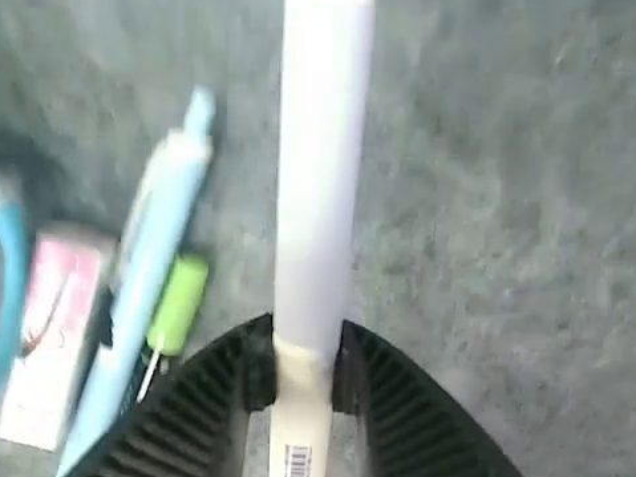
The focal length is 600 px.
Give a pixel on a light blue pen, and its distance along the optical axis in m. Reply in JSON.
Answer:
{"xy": [156, 227], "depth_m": 0.156}

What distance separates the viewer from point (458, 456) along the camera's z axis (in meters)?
0.09

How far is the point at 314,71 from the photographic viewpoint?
95 mm

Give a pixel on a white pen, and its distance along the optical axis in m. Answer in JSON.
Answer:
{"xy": [321, 124], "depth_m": 0.098}

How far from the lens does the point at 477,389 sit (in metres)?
0.17

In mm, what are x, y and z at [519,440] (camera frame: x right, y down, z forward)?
(60, 60, 177)

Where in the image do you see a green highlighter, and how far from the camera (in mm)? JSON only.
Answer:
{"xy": [179, 302], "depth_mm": 157}

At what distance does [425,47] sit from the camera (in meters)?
0.15

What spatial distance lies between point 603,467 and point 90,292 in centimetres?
15.6

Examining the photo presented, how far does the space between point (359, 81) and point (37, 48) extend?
0.10 metres

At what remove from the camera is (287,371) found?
122mm

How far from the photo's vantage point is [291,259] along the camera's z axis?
0.11 metres

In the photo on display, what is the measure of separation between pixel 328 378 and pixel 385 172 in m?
0.06

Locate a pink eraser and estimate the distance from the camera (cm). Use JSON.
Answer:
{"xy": [52, 335], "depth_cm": 15.7}

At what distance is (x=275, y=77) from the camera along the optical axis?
0.15 m

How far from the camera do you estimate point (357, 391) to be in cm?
11.3

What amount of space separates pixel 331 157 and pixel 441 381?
97 millimetres

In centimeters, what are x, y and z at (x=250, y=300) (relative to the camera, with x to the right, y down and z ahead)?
(-1.9, 1.8, 17.0)

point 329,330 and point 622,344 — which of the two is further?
point 622,344

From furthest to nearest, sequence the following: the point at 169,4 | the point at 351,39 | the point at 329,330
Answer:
1. the point at 169,4
2. the point at 329,330
3. the point at 351,39

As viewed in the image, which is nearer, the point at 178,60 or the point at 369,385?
the point at 369,385
